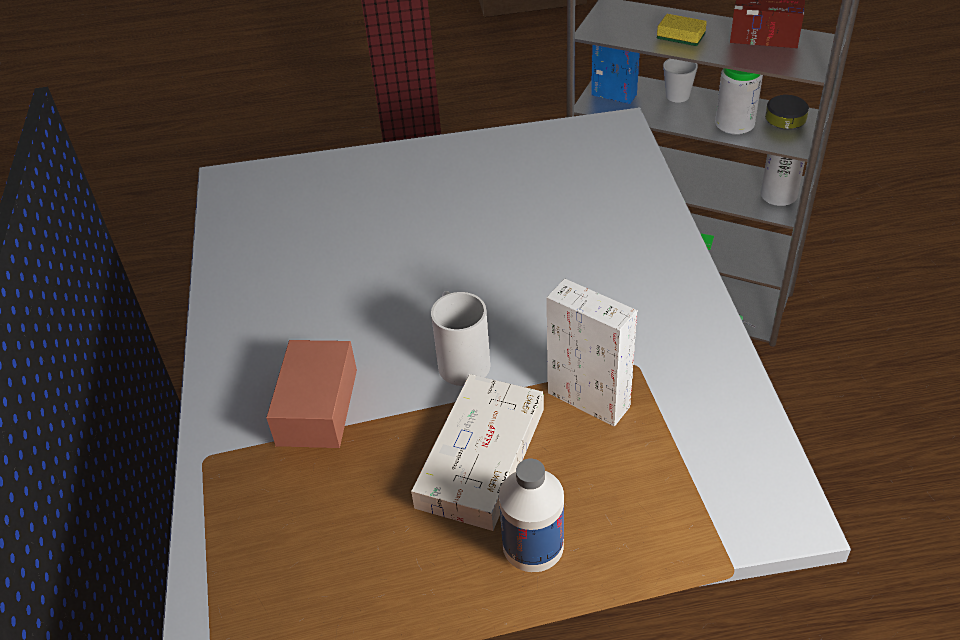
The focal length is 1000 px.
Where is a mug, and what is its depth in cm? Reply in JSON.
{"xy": [460, 344], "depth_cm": 125.8}
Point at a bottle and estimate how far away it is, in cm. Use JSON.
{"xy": [532, 517], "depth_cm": 104.4}
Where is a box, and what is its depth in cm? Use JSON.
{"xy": [478, 451], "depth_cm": 119.1}
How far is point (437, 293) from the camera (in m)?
1.440
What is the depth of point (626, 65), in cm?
213.4
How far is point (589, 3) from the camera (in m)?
3.609
